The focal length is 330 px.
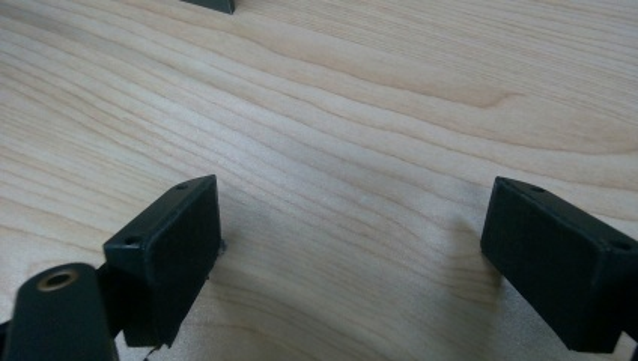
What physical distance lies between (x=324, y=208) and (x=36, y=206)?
9.6 cm

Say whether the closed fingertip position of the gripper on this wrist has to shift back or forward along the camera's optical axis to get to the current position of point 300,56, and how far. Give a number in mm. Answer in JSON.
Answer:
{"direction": "forward", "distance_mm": 27}

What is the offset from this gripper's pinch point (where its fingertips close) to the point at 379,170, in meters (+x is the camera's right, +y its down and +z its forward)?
(0.012, -0.010, 0.001)

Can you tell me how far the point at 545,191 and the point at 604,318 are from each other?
0.093 ft

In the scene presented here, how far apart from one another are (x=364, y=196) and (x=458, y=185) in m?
0.032

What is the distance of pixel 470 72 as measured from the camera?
0.135m

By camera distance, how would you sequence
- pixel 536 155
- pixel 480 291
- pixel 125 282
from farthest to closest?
pixel 536 155 > pixel 480 291 > pixel 125 282

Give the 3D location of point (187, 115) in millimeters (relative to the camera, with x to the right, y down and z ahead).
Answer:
(-50, -25, 125)

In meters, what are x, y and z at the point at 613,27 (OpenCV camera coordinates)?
(0.133, -0.069, 0.147)

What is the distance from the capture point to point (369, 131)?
0.121 m

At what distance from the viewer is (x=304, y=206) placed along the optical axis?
0.108m

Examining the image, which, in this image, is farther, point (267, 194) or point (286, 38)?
point (286, 38)

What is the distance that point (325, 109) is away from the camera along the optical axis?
12.6 centimetres

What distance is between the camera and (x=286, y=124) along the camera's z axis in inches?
4.84

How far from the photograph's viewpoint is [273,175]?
0.371 ft

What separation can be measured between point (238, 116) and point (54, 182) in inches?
2.63

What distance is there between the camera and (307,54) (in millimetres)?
140

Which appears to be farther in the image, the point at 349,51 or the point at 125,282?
the point at 349,51

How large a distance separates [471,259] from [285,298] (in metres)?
0.058

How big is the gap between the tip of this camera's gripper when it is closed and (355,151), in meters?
0.018

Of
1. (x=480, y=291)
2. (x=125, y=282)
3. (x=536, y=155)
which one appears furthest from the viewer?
(x=536, y=155)

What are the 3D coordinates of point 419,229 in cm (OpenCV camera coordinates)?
(3.2, 1.6, 10.4)

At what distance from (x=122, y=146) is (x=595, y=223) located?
13.9cm

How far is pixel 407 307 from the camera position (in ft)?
0.306

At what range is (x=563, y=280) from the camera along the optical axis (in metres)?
0.066

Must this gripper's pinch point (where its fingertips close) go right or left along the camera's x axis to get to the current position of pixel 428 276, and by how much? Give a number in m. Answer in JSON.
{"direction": "right", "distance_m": 0.024}

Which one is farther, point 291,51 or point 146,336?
point 291,51
